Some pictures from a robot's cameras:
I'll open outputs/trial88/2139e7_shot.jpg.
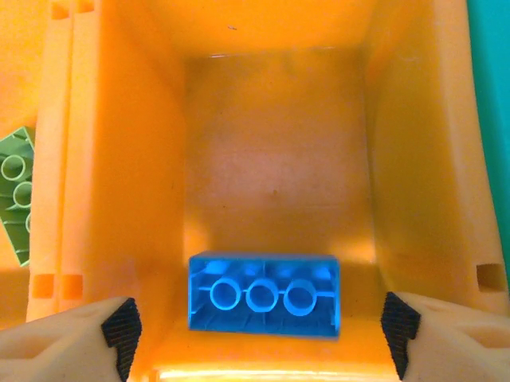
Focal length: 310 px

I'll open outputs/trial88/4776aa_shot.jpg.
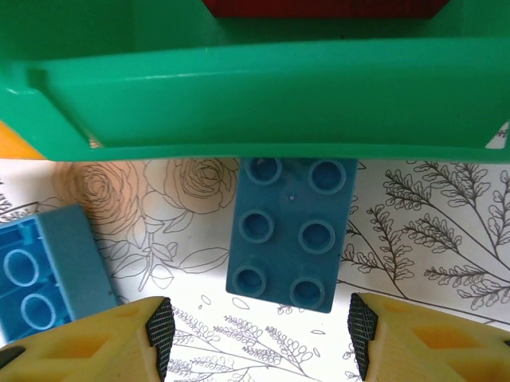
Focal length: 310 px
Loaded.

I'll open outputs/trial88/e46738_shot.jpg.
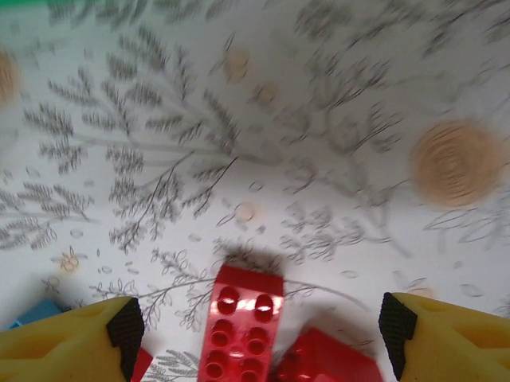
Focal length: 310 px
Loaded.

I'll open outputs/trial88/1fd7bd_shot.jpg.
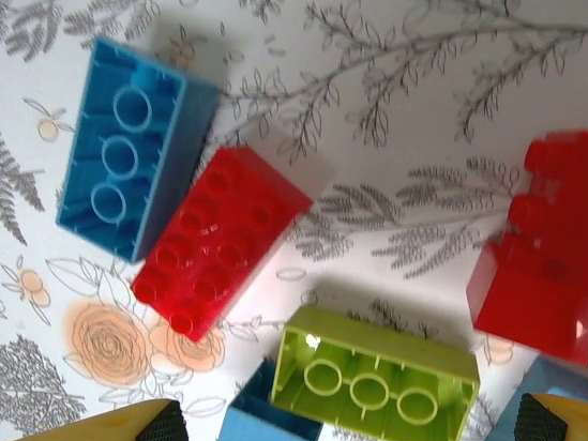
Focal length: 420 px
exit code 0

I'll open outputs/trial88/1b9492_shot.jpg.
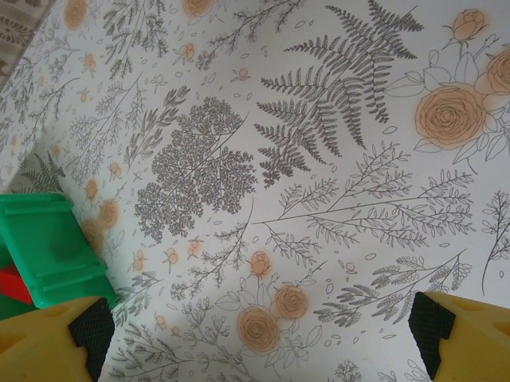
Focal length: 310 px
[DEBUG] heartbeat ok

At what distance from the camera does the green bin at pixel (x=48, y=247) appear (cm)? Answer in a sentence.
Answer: The camera is 31.0 centimeters from the green bin at pixel (x=48, y=247).
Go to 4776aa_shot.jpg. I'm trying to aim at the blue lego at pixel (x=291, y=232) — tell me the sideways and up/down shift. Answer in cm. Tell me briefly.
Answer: Just 0.8 centimeters to the right and 2.5 centimeters up.
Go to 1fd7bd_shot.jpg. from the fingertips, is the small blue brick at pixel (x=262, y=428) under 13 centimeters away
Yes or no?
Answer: yes
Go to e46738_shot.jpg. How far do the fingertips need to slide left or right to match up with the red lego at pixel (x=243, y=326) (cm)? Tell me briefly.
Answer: 0.7 centimeters to the left, more or less.
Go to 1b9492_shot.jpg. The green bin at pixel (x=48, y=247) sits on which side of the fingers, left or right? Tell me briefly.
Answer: Confirmed: left.
